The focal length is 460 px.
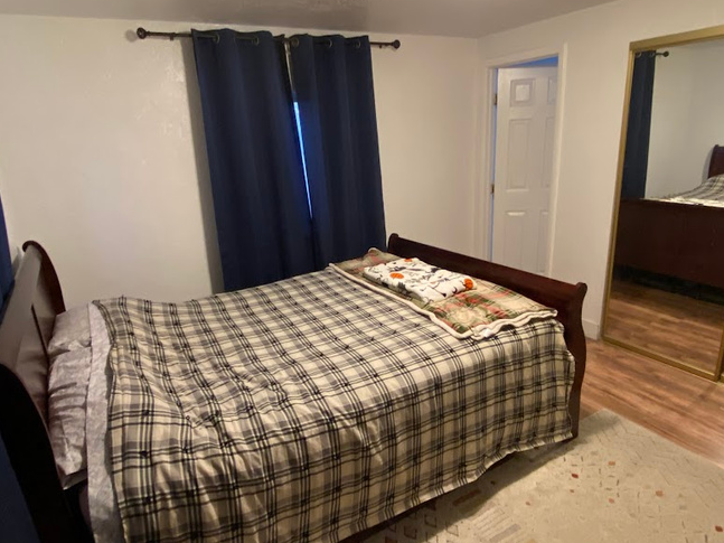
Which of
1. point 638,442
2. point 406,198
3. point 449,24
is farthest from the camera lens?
point 406,198

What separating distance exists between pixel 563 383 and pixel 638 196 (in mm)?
1582

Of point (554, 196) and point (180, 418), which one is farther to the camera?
point (554, 196)

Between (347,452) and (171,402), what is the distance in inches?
24.3

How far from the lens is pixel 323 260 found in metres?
3.38

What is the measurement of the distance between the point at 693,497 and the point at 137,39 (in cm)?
362

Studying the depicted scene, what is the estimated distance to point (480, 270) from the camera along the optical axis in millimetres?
2549

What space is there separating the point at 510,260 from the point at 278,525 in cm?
331

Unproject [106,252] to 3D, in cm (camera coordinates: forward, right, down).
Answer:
(291, -156, -11)

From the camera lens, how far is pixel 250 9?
2624mm

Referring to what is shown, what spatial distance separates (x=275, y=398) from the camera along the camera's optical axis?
1603 millimetres

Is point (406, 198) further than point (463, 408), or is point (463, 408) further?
point (406, 198)

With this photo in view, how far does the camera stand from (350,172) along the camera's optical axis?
334 centimetres

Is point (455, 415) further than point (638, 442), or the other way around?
point (638, 442)

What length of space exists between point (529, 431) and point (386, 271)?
1.13 meters

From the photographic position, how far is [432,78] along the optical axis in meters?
3.74

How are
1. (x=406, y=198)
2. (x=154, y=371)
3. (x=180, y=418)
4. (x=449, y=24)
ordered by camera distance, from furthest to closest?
(x=406, y=198) > (x=449, y=24) > (x=154, y=371) > (x=180, y=418)

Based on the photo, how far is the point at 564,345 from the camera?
2.04 meters

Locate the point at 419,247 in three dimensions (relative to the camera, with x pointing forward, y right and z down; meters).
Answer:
(3.02, 0.38, -0.15)

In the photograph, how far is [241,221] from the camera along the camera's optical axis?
3074 millimetres

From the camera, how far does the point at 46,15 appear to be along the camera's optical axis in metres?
2.54

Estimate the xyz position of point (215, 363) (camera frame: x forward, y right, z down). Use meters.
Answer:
(1.91, -0.59, 0.38)

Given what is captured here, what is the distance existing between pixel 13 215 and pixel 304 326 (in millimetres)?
1818
